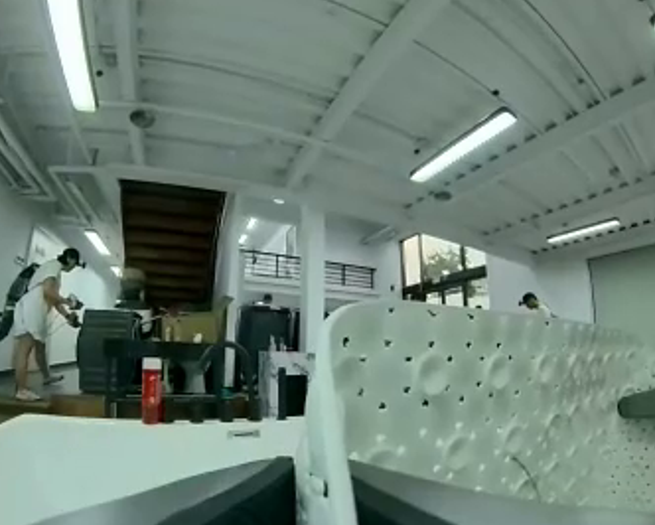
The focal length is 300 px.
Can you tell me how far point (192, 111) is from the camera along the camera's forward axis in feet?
7.089

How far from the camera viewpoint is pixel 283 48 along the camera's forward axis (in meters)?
1.956

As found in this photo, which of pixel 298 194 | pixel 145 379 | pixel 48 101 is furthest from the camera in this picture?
pixel 298 194

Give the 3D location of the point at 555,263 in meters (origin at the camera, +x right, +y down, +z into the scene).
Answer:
(4.842, -0.136, 5.704)

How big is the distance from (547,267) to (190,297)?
702.9 centimetres

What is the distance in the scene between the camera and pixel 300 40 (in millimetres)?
1900

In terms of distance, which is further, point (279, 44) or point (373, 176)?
point (373, 176)

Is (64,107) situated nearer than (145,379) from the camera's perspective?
No

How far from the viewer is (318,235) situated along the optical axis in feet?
11.707

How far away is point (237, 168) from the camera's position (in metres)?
3.304

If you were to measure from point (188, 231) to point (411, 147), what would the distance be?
2.919m

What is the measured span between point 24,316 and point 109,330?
0.841m

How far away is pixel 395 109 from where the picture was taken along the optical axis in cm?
257.2

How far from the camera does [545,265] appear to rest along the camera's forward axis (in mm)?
5864

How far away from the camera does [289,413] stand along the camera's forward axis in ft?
7.823

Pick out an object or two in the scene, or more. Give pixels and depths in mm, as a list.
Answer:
- tub (28, 480): 275 mm

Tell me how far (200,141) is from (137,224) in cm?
145.1

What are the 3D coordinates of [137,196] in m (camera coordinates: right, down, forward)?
(-2.247, -0.872, 3.178)
